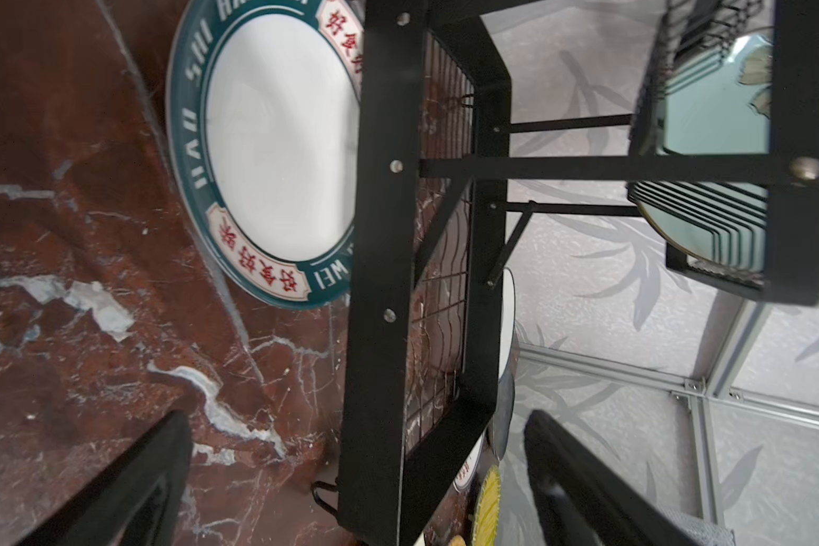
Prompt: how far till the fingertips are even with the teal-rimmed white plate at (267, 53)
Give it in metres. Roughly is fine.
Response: The teal-rimmed white plate at (267, 53) lies ahead of the gripper tips, along the gripper axis, by 0.17 metres.

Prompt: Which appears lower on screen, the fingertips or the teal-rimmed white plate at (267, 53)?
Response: In the photo, the fingertips appear lower than the teal-rimmed white plate at (267, 53).

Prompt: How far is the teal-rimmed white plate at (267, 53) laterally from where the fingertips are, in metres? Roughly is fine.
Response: Lining my fingers up with the teal-rimmed white plate at (267, 53) takes a sideways move of 0.05 metres left.

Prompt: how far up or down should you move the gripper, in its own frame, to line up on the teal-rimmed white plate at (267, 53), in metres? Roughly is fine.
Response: Relative to where the jaws point in the wrist view, the teal-rimmed white plate at (267, 53) is 0.08 metres up.

